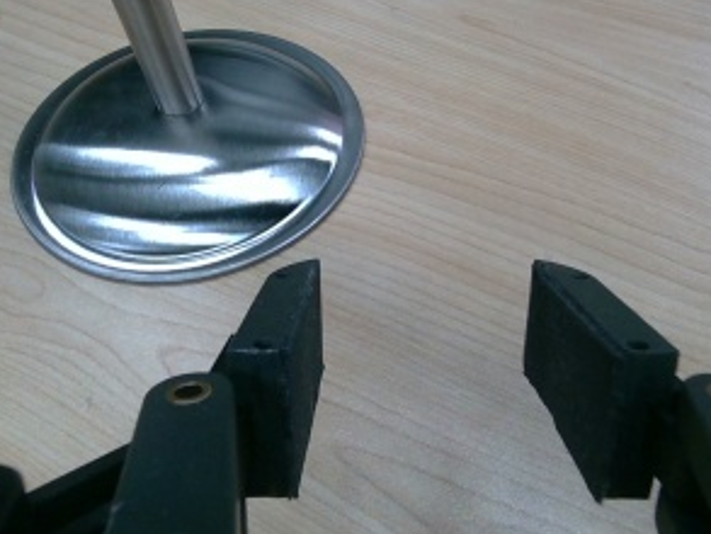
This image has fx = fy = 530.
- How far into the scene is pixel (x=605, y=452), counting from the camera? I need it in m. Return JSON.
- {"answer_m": 0.073}
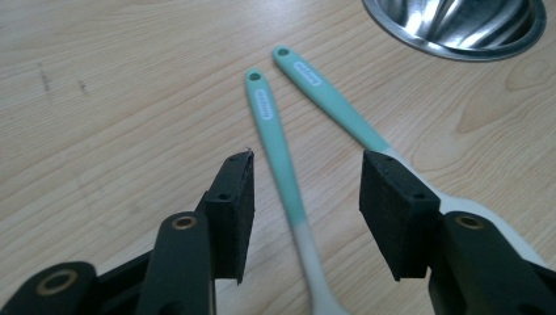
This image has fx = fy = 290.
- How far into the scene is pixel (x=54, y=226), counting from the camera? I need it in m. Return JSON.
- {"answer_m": 0.151}
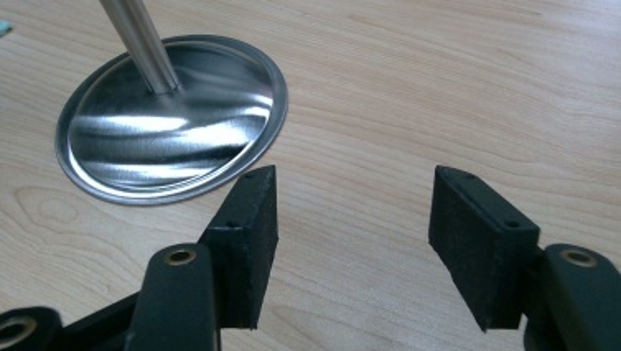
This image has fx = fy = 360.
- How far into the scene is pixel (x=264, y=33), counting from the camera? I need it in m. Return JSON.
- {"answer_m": 0.277}
